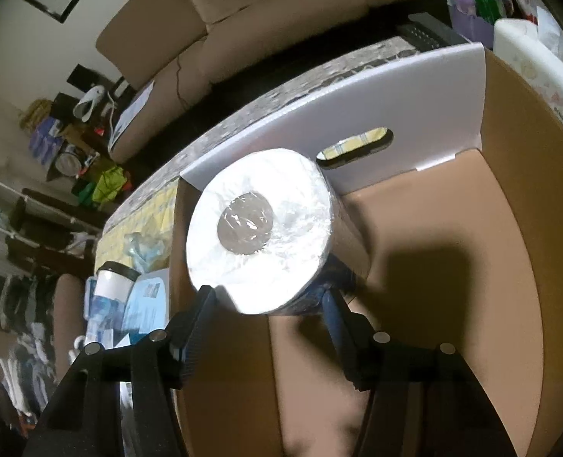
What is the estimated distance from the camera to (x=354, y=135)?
0.151 m

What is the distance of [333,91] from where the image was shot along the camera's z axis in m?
0.122

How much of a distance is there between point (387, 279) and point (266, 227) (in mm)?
114

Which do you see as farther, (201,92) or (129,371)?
(201,92)

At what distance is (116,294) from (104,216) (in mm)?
1398

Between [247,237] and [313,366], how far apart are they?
130 millimetres

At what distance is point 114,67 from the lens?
1.002 m

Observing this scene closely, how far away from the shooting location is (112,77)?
1053mm

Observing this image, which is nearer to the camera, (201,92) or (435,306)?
(435,306)

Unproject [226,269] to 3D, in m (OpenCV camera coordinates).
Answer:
(-0.030, 0.023, 0.126)

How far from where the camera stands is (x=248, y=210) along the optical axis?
133 millimetres

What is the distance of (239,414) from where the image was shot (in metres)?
0.135

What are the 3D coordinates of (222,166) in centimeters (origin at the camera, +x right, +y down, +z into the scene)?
(-4.3, -4.5, 16.4)

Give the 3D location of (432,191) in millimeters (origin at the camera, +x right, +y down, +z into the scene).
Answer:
(132, -32, 175)

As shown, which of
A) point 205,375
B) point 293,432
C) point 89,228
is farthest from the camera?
point 89,228

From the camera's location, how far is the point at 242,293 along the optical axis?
116 millimetres

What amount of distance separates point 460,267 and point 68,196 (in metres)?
2.131

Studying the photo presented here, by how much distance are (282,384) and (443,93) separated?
0.874 feet

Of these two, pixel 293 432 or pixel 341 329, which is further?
pixel 293 432

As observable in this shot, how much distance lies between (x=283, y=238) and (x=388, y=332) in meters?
0.120

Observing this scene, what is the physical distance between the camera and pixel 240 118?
35.4 centimetres

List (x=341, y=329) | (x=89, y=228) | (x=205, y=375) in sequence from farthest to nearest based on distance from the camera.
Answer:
(x=89, y=228)
(x=205, y=375)
(x=341, y=329)

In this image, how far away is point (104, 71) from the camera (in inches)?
38.69
